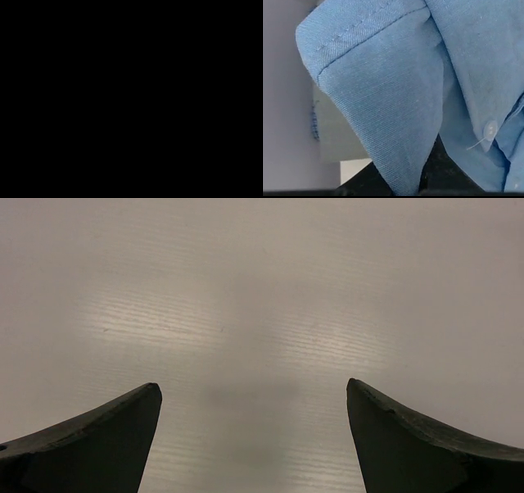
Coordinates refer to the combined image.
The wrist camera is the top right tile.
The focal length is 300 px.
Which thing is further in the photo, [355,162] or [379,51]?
[355,162]

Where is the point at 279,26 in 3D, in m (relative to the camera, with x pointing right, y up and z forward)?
(-0.160, 0.102, 0.452)

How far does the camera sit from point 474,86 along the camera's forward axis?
0.114 metres

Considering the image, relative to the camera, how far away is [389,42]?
8.3cm

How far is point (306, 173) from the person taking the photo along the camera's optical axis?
46.5 cm

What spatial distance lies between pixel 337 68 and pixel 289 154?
1.297 ft

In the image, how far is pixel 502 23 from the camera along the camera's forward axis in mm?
109

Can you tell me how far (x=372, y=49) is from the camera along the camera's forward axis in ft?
0.269

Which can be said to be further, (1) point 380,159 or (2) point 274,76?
(2) point 274,76

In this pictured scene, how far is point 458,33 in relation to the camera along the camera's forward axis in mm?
101

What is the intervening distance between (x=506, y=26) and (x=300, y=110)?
401 mm

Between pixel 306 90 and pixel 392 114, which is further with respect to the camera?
pixel 306 90

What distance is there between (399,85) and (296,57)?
416 millimetres

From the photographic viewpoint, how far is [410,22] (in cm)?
8.7

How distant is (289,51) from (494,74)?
0.397 meters

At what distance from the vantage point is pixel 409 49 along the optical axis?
86 millimetres

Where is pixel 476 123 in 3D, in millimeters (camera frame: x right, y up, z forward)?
(35, -11, 124)

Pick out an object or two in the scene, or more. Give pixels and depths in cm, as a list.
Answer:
- shirt (491, 48): 11.1 cm
